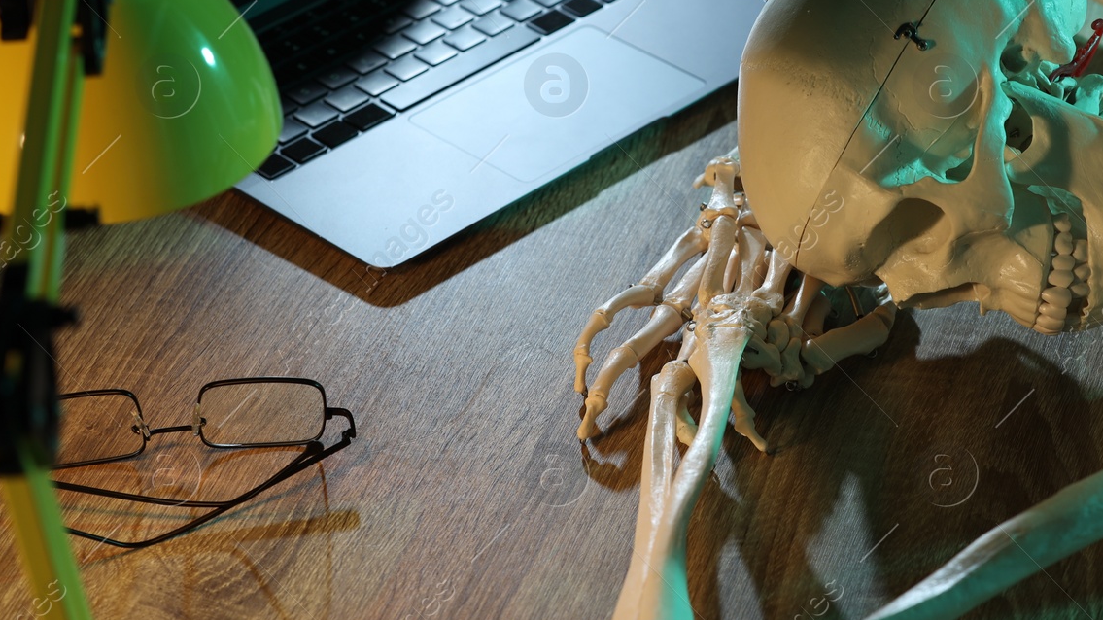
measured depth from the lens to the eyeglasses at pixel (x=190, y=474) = 89cm
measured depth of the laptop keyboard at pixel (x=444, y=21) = 110cm
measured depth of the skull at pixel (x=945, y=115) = 84cm
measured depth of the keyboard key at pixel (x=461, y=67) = 108cm
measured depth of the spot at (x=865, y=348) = 93cm
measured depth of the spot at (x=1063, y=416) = 91cm
